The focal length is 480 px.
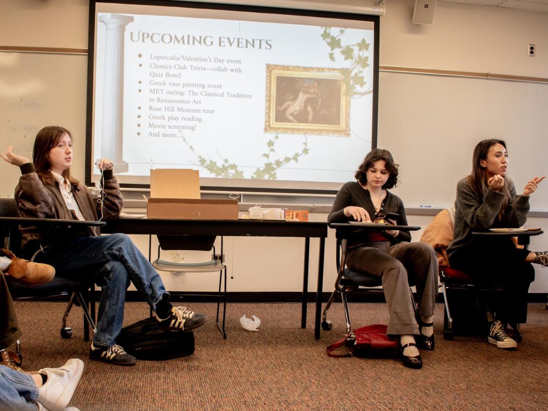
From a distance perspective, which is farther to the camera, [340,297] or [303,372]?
[340,297]

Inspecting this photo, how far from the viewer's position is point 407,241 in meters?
2.98

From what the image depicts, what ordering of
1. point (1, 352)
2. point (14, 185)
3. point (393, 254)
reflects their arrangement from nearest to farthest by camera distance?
point (1, 352), point (393, 254), point (14, 185)

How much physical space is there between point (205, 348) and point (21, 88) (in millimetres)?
2763

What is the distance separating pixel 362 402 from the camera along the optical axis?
1.89 m

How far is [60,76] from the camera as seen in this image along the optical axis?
3983 mm

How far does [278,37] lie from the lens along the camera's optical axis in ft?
13.6

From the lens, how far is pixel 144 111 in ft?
13.2

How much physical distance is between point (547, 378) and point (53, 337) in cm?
262

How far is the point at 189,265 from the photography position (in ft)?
9.89

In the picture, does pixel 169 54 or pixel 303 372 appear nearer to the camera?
pixel 303 372

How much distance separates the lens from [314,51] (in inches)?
165

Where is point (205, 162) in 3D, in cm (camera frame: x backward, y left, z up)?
(-408, 58, 37)

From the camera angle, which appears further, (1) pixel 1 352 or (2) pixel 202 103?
(2) pixel 202 103

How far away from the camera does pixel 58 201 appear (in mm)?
2498

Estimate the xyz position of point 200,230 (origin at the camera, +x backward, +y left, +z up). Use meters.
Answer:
(-2.70, 0.41, -0.14)

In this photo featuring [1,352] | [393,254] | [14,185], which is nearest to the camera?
[1,352]

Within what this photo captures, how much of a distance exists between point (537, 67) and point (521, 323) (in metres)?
2.48

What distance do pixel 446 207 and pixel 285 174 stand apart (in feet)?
4.94

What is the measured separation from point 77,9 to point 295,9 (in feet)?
5.96

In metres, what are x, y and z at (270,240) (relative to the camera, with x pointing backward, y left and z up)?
(-4.20, 0.03, -0.30)

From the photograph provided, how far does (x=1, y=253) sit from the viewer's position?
2.06m

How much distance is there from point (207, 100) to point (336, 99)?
1.12 metres
